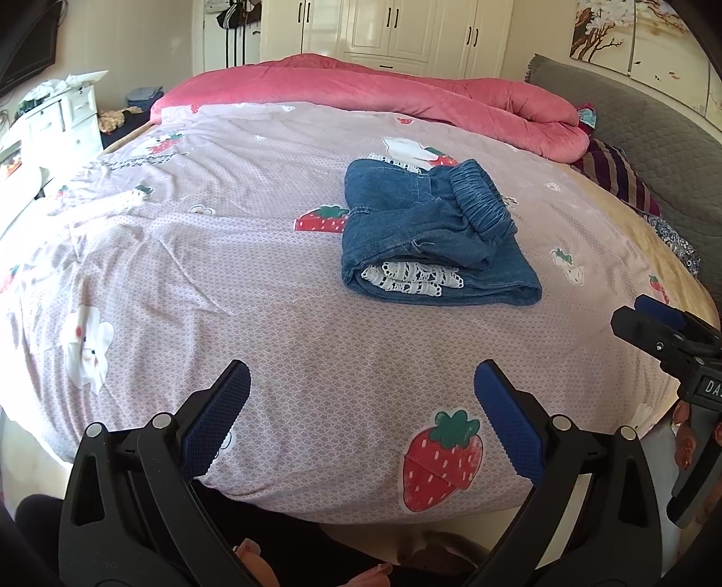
Question: Tell me: the lilac strawberry-print sheet at <226, 271> or the point at <200, 95>, which is nearer the camera? Tell me briefly.
Answer: The lilac strawberry-print sheet at <226, 271> is closest.

Question: Could you figure out which of the rolled pink duvet at <384, 95> and the point at <201, 123> is farther away? Tell me briefly.
Answer: The rolled pink duvet at <384, 95>.

Question: Please tell me whether the point at <240, 416> or the point at <413, 252> is farther from the camera. Tell me briefly.
Answer: The point at <413, 252>, by depth.

Question: hey which is further back, the point at <259, 232> or the point at <205, 446>
Tell me briefly.
Answer: The more distant is the point at <259, 232>.

Question: How far does the camera sit from the point at <404, 275>? Tell me briefly.
Answer: Around 0.205 metres.

Question: I'm wondering how far the lilac strawberry-print sheet at <226, 271> is from the point at <404, 275>. Tell me briefly.
Answer: Roughly 0.151 metres in a straight line.

